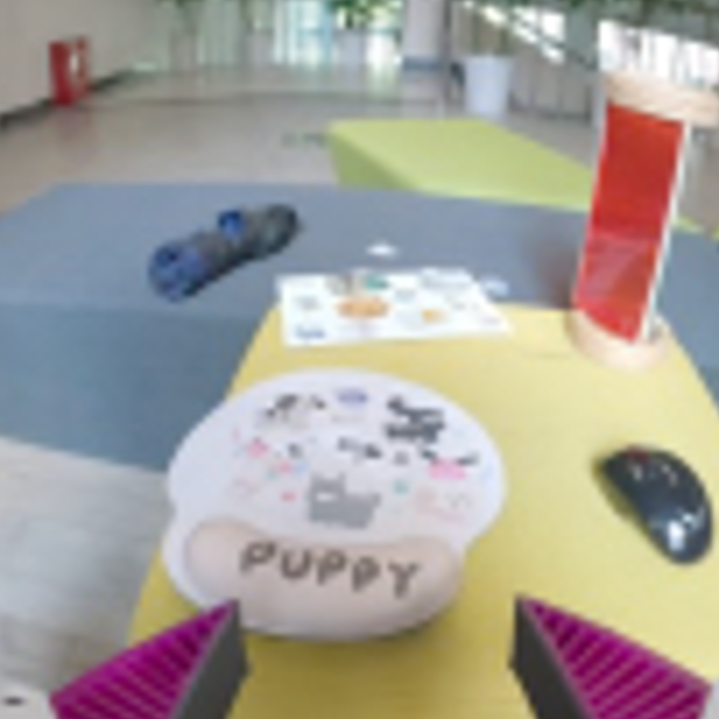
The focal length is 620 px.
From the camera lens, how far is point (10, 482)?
0.955 metres

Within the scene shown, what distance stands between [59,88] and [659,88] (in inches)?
218.67

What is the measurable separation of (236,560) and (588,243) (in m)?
0.404

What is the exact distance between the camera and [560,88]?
438.1cm

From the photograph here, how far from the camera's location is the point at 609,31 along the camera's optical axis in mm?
4074

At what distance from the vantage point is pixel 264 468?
0.403m

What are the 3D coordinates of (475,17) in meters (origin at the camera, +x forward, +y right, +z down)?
(4.362, 0.926, -2.755)

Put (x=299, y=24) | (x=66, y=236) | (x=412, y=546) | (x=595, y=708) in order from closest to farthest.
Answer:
1. (x=595, y=708)
2. (x=412, y=546)
3. (x=66, y=236)
4. (x=299, y=24)

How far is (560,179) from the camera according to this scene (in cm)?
117.1

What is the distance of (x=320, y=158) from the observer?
9.401 ft

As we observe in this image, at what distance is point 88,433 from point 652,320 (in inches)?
33.59

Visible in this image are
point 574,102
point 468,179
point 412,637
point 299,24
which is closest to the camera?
point 412,637

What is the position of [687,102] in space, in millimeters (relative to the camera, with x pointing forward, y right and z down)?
(391, 248, -196)

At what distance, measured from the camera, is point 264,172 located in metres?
2.676

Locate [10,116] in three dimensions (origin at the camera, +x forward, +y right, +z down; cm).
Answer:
(416.8, -285.7, -199.3)

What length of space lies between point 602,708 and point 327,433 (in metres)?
0.349

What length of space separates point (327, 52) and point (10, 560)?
19.868 feet

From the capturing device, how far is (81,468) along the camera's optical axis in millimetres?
993

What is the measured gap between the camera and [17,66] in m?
4.079

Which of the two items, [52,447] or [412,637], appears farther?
[52,447]

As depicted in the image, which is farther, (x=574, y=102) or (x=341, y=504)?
(x=574, y=102)

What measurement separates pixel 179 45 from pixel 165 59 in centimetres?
29.8

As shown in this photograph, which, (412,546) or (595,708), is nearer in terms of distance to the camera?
(595,708)
